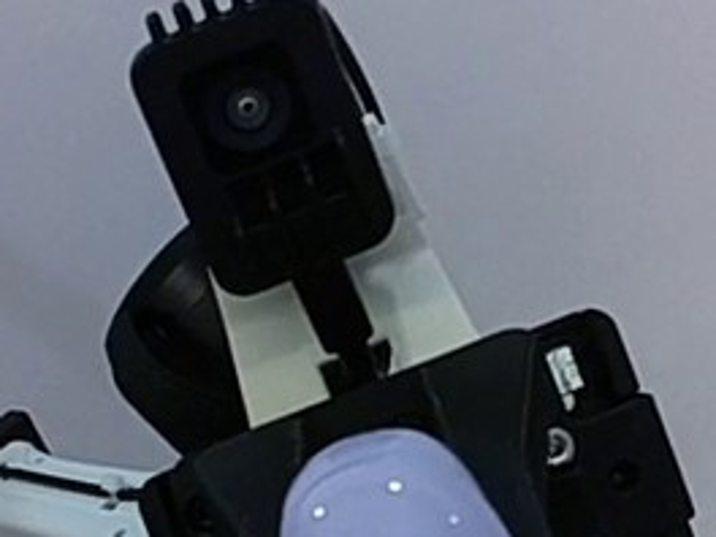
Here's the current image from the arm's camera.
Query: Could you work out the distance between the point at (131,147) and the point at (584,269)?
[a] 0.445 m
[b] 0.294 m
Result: b
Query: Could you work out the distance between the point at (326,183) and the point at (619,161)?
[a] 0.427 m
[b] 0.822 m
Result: a
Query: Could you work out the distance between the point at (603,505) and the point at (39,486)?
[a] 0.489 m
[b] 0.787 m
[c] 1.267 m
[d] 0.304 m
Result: d
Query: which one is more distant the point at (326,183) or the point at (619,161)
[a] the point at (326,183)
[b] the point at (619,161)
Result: b
